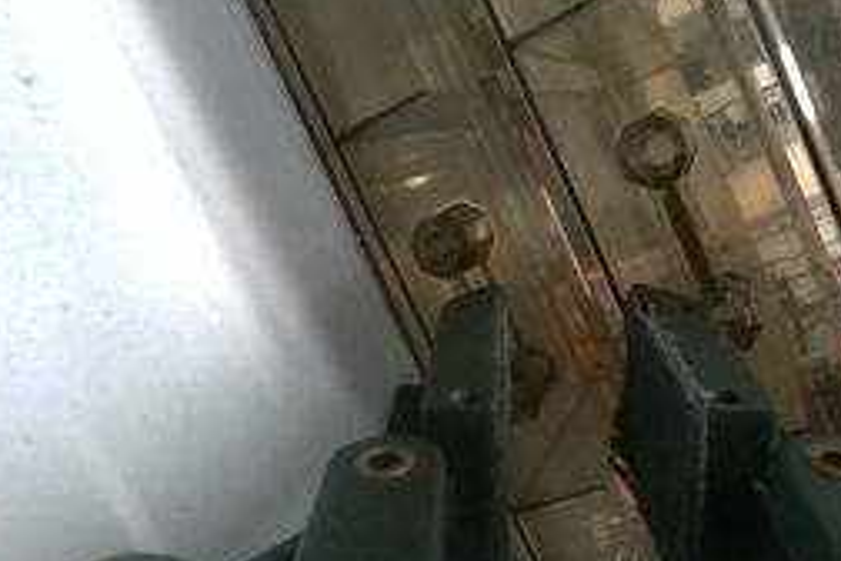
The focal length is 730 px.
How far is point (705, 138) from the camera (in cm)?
10.2
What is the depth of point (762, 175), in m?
0.100
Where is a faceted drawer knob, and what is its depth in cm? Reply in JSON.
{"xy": [455, 235], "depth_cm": 11.3}
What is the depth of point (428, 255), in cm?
11.1
